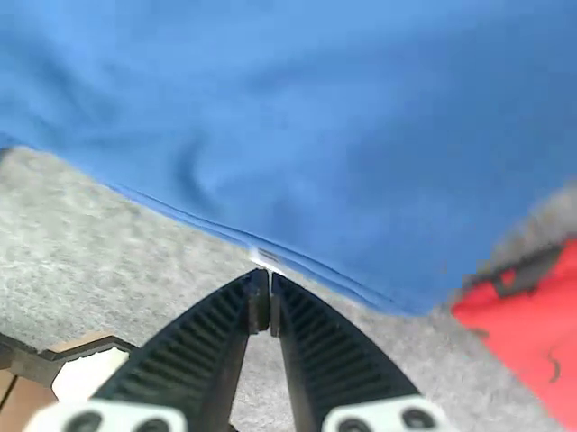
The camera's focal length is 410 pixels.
Q: Is the small white tag at (266, 256) more than 30 cm from where the picture was taken?
A: no
Q: Which one is deeper in the image, the blue shirt at (315, 118) or the red shirt at (527, 334)? Use a full sentence.
A: Measured from the camera, the farther of the red shirt at (527, 334) and the blue shirt at (315, 118) is the red shirt.
Q: How far does the camera sit from pixel (339, 119)? A rough figure will do. Tell me briefly.
A: From the lens, pixel (339, 119) is about 15 cm away.
Q: Tell me: pixel (526, 27) or pixel (416, 164), which is nearer the camera? Use a full sentence.
A: Comparing pixel (526, 27) and pixel (416, 164), the smaller distance from the camera belongs to pixel (526, 27).
Q: How far is the blue shirt at (315, 118) to the red shirt at (527, 334)? A rough figure will do. Use a full sentence.
A: The blue shirt at (315, 118) and the red shirt at (527, 334) sit about 13 cm from each other.
Q: Compute the depth of pixel (206, 193) in camera coordinates. A rough figure will do. Tell me briefly.
A: Along the camera's viewing axis, pixel (206, 193) is 18 cm out.
Q: Find the real distance, not the image one, between pixel (416, 164) and the small white tag at (266, 256). A rough figure will do. Use a full sentence.
A: The distance separating pixel (416, 164) and the small white tag at (266, 256) is roughly 8 cm.
Q: Range to pixel (47, 160)? A rough figure will do. Tell me briefly.
A: Looking through the camera, pixel (47, 160) is about 18 cm away.
